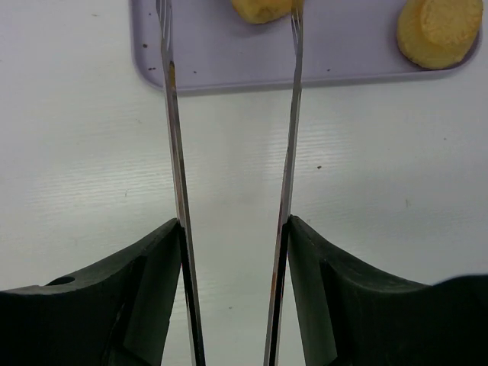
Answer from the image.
the purple tray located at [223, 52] side relative to gripper (left/right):
left
the yellow bun located at [438, 30] left or right of hand:
right
the purple tray offset from the jaw tips along pointing direction (metres):
0.183
